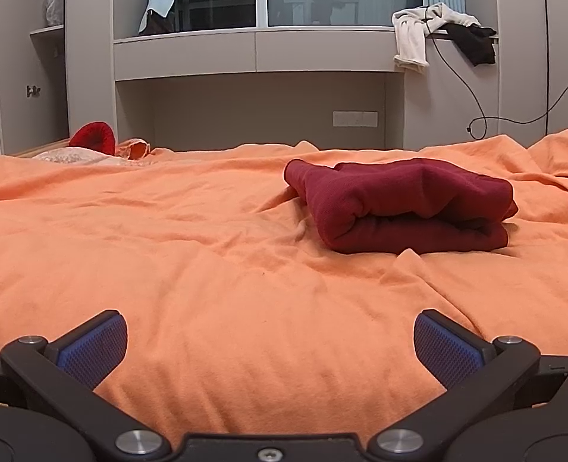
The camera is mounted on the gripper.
For the dark red garment at (402, 207) versus the wardrobe door at (27, 16), the deeper object is the wardrobe door.
In terms of distance to the camera, between the orange bedcover at (86, 249) and the spot at pixel (408, 139) the larger belongs to the spot at pixel (408, 139).
The spot at pixel (347, 174) is at a depth of 0.38 meters.
Seen from the camera, of the spot at pixel (432, 188) and the spot at pixel (535, 120) the further one is the spot at pixel (535, 120).
The estimated distance from the orange bedcover at (86, 249) to the wardrobe door at (27, 16) is 2.21 meters.
The range from the camera to the spot at pixel (98, 112) is 1.97 meters.
